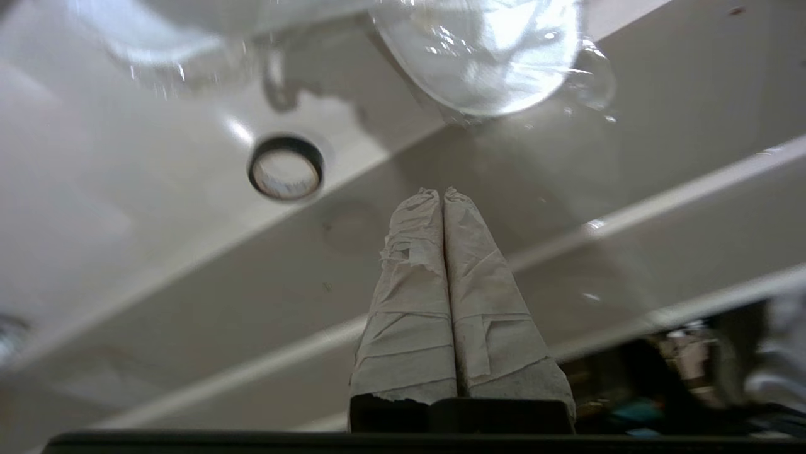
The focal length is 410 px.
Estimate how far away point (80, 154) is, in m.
0.298
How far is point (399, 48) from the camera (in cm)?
24.2
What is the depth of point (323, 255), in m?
0.366
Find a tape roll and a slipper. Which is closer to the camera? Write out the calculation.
Tape roll: at (286, 169), depth ~ 33.6 cm
Slipper: at (485, 50), depth ~ 23.8 cm
Compare the depths: 23.8 < 33.6
Closer to the camera: slipper
